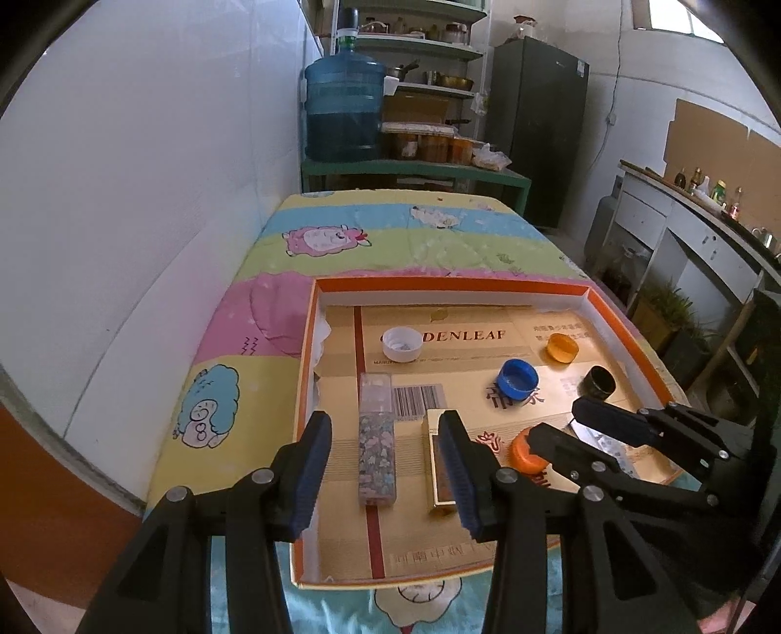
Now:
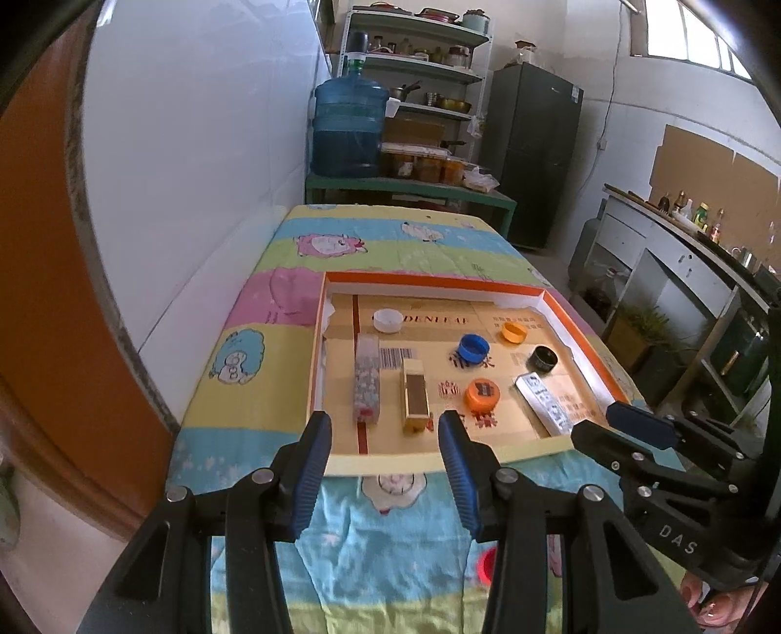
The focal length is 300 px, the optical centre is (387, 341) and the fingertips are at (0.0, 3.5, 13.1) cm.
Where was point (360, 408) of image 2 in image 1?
[369, 497]
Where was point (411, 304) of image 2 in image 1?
[431, 315]
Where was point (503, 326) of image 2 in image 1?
[548, 339]
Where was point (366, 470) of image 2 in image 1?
[380, 575]
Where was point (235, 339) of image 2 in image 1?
[203, 381]
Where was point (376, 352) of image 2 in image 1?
[388, 398]
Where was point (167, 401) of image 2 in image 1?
[118, 480]
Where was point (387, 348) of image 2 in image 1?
[403, 387]
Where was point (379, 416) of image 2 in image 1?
[395, 498]
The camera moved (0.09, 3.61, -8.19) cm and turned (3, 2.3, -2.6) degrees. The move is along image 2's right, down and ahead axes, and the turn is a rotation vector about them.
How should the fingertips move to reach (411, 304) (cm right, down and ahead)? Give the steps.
Same point in image 1: (431, 315)
Lens distortion: small
With the camera's turn undone = (431, 315) rotated by (-3, -2.3, 2.6) degrees = (419, 333)
Parallax in y = 333 - 304 = 29 px
Pixels from centre = 333 - 341 = -8 px
Depth = (focal length · move down - pixels from centre · move ahead) / parallax = (300 · 3.61 - (-8) · (-8.19)) / 29 = (1083 - 65.52) / 29 = 1017.48 / 29 = 35.1 cm
Right of the camera = (x - centre x) · depth / focal length = (411 - 387) · 35.1 / 300 = 2.8 cm
Down from the camera = (y - centre y) · depth / focal length = (304 - 341) · 35.1 / 300 = -4.3 cm
From the fingertips = (right, down, depth) - fingertips = (2.8, -4.3, 35.1) - (0.0, 3.5, 13.1) = (2.8, -7.8, 22.0) cm
Would closing now pinch that exact spot? no
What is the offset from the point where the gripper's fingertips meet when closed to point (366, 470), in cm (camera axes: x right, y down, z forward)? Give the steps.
Same point in image 1: (380, 575)
Lens distortion: too large to triangulate
Depth by eye ≈ 18.2 cm
Right of the camera ≈ -1.4 cm
Down from the camera ≈ 8.4 cm
From the fingertips = (right, down, depth) - fingertips = (-1.4, 8.4, 18.2) - (0.0, 3.5, 13.1) = (-1.4, 4.9, 5.1) cm
Would closing now pinch that exact spot? no
